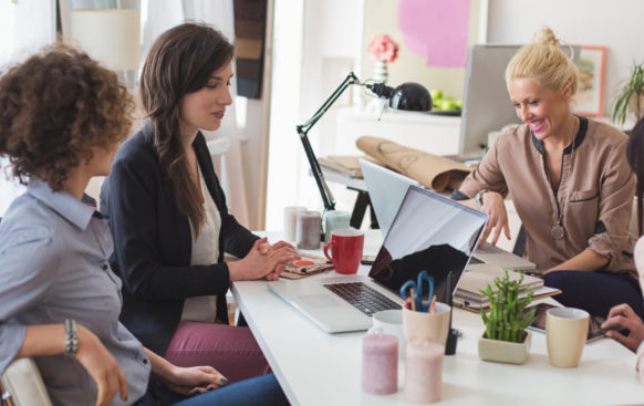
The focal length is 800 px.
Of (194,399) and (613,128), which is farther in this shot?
(613,128)

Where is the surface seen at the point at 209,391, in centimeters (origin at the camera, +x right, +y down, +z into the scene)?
(-23, 39, 167)

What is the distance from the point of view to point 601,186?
2.25 meters

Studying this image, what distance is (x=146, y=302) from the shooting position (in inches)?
75.0

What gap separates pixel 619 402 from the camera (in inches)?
49.7

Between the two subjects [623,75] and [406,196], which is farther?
[623,75]

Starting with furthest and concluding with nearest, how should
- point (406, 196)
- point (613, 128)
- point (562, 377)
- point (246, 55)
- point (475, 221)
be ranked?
1. point (246, 55)
2. point (613, 128)
3. point (406, 196)
4. point (475, 221)
5. point (562, 377)

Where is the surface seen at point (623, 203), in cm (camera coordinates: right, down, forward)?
(84, 0, 221)

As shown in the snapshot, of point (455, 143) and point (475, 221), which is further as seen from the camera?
point (455, 143)

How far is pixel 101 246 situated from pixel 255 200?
3290mm

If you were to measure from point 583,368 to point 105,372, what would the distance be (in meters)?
0.81

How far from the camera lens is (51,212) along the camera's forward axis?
4.40 ft

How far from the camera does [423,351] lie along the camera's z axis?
124 centimetres

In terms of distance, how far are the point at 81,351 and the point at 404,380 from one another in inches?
20.1

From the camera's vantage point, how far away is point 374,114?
5029mm

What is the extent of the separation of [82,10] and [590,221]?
1.96 meters

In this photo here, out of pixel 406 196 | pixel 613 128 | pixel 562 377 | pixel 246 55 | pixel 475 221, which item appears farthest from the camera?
pixel 246 55

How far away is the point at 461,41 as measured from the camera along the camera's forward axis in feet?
16.9

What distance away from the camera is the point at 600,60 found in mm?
5118

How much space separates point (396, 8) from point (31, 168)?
13.6 ft

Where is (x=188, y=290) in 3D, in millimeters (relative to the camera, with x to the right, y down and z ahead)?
(-308, 202, 1872)

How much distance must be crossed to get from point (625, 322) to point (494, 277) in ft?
1.25

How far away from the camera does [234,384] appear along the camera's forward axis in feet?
5.28
